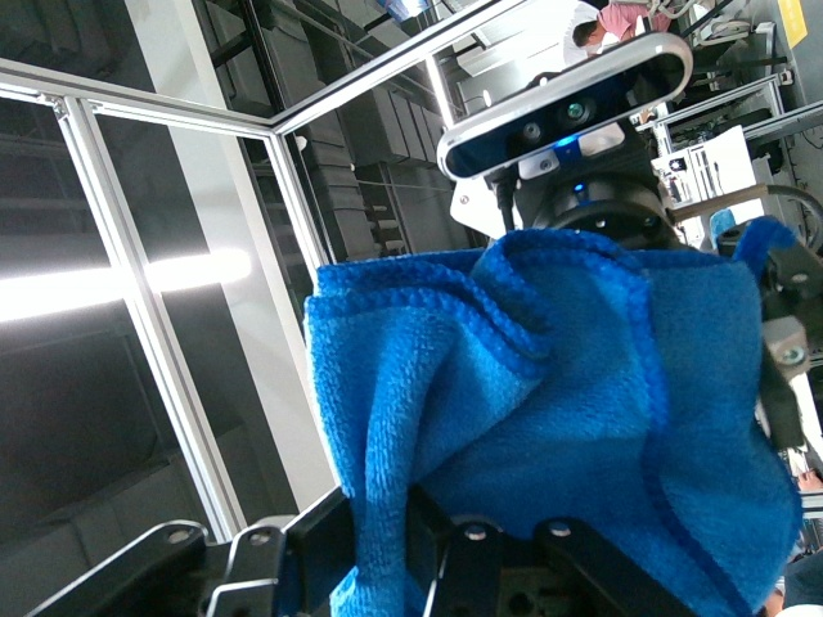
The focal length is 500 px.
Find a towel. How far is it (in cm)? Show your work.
Position in the image: (547, 373)
Endpoints: (326, 430), (753, 418)
Size in pixels = √((753 - 326)² + (430 - 418)²) = 427 px
Physical size ≈ 10.8 cm
Distance from the camera = focal length × physical size / size in pixels = 500 × 10.8 / 427 = 12.6 cm
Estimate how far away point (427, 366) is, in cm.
11.3
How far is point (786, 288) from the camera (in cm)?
15.0
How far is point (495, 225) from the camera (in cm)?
24.9
